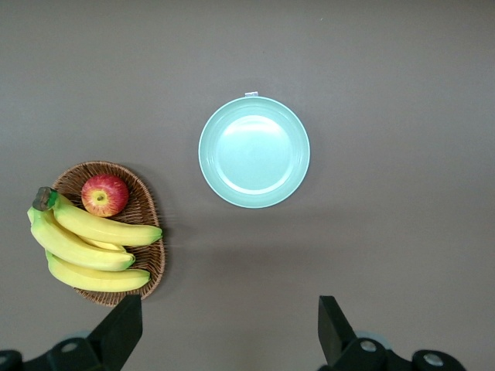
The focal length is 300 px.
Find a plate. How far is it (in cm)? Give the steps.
Position in the image: (253, 152)
Edges: (214, 113), (293, 191)
Size in the image = √((293 - 214)² + (191 - 113)²) = 111 px
Physical size ≈ 19.6 cm
Distance from the camera = focal length · physical size / size in the image = 300 · 19.6 / 111 = 53.0 cm
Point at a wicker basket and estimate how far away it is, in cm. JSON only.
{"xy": [140, 212], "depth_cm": 55.8}
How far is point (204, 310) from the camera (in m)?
0.594
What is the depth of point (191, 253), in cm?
58.0
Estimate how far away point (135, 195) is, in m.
0.549
